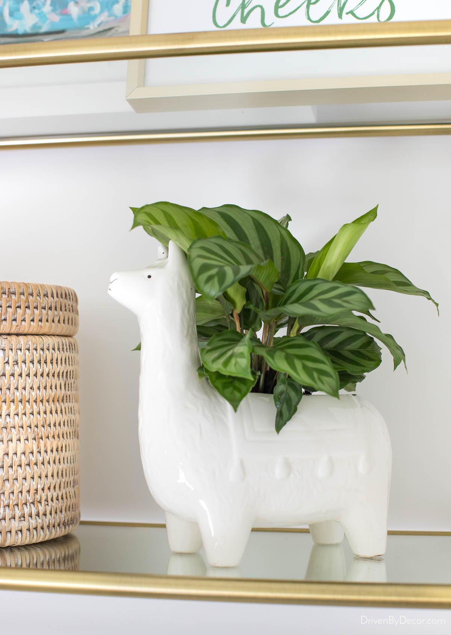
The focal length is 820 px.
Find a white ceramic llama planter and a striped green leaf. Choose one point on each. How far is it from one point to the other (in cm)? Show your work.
White ceramic llama planter: at (245, 443), depth ≈ 64.1 cm
Striped green leaf: at (318, 299), depth ≈ 60.1 cm
Offset across the image ≈ 12.4 cm
Depth offset = 64.1 - 60.1 = 4.0 cm
Total distance = √(offset across the image² + depth offset²) = √(12.4² + 4.0²) = 13.0 cm
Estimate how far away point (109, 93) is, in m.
0.844
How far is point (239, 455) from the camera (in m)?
0.638
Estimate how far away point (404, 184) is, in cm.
87.3
